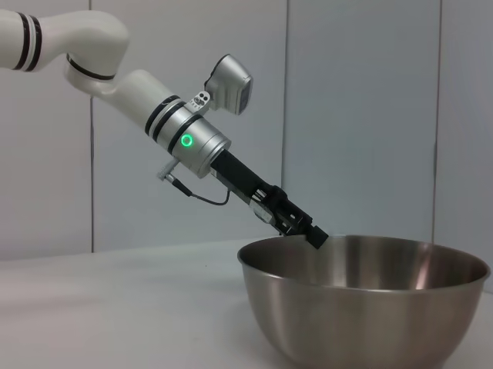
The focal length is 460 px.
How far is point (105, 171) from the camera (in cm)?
83.8
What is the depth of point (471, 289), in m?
0.353
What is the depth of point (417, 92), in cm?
71.1
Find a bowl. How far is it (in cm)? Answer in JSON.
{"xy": [360, 303], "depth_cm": 34.1}
